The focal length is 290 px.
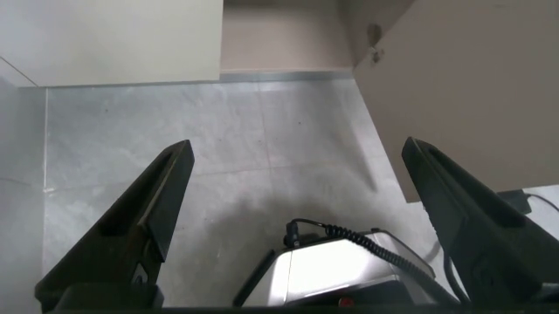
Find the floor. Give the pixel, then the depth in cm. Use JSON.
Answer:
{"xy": [261, 122], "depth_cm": 82.6}

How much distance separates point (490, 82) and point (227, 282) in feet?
2.284

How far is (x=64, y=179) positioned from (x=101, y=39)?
1.216 feet

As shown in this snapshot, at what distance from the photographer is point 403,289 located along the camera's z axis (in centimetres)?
56.6

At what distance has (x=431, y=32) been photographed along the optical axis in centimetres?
55.4

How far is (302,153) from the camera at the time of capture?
838mm

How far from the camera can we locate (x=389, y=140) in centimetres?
74.8

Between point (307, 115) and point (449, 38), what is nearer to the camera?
point (449, 38)

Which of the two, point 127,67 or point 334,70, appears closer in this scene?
point 127,67

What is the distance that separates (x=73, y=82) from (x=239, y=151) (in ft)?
1.339

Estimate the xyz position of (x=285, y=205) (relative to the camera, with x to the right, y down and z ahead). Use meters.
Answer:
(0.020, 0.127, 0.792)

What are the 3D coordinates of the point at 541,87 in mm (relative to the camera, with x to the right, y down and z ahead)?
(388, -106, 412)

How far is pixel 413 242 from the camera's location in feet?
2.824

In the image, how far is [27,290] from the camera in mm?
577

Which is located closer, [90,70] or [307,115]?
[90,70]

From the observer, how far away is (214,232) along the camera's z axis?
2.399 feet

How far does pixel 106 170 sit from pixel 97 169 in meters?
0.021

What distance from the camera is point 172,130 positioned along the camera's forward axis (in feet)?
2.490
